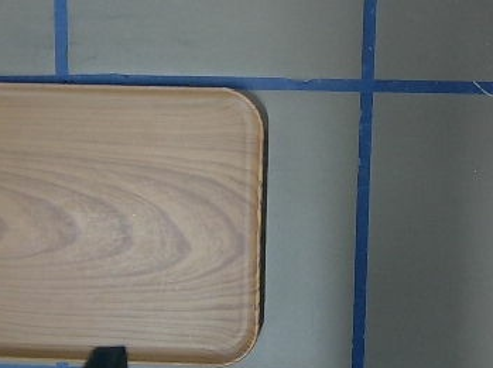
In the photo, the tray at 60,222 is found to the left of the gripper.
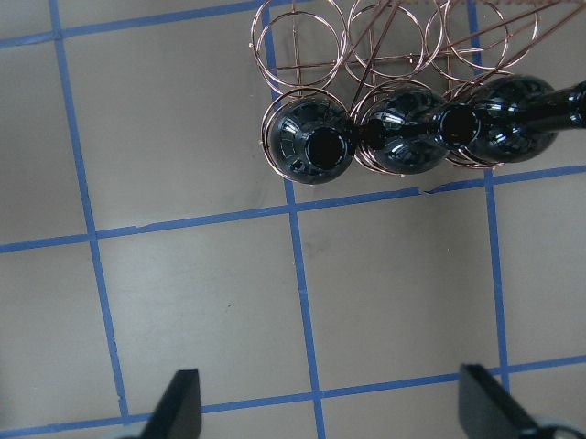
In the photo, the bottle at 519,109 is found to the right of the gripper.
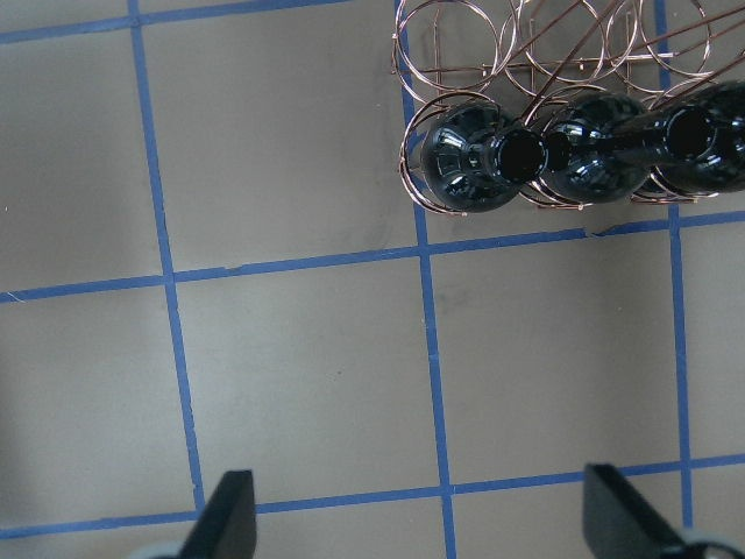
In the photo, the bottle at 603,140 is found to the right of the gripper.
